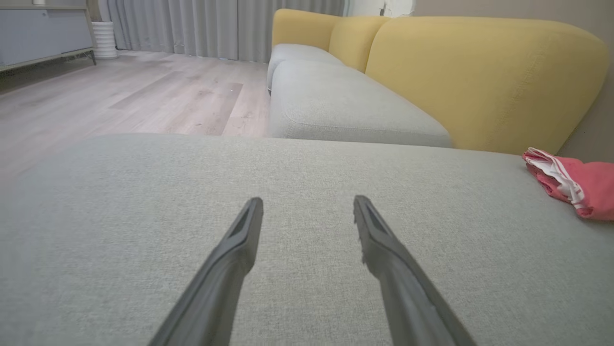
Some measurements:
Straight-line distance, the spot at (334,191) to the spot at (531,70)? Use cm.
roughly 67.9 centimetres
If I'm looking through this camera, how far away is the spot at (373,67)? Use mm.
roughly 1451 millimetres
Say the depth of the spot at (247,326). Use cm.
roughly 17.0 centimetres
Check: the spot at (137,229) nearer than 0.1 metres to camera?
no
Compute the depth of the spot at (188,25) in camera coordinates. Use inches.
roughly 119.9 inches
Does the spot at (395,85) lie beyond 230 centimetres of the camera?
no
